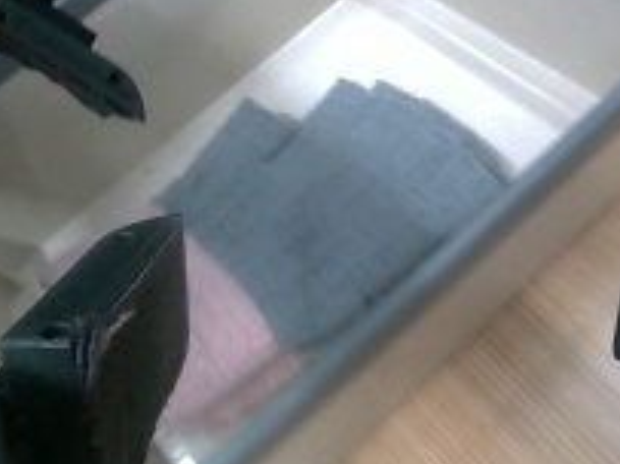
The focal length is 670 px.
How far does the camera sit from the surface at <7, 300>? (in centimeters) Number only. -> 30.3
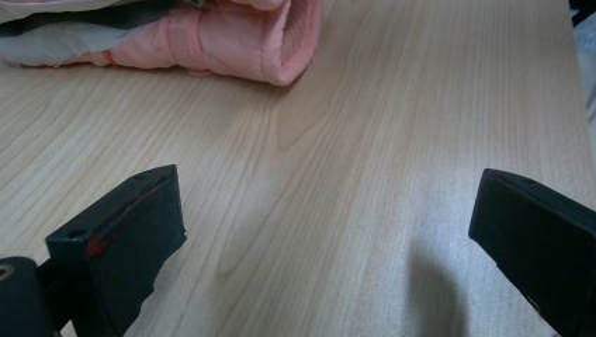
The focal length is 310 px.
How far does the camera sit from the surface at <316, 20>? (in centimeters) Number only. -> 16.5
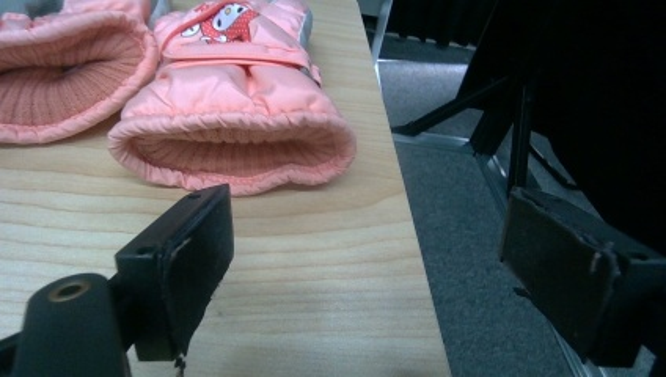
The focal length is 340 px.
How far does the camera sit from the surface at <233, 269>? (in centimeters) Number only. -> 13.3
